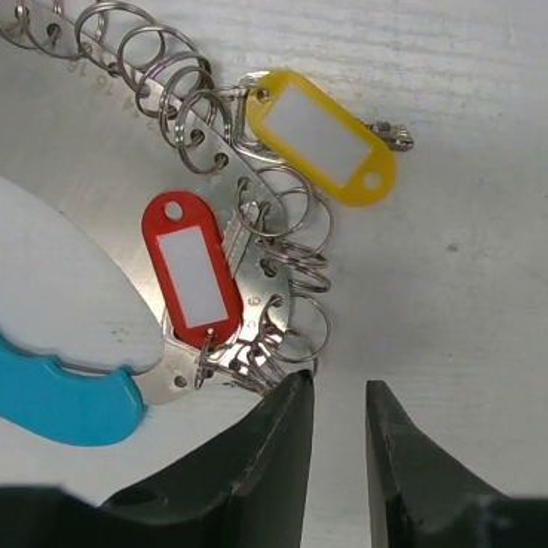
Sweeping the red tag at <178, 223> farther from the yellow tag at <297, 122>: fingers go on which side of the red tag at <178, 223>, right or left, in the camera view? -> Right.
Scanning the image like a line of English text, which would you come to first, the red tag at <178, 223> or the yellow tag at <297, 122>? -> The red tag.
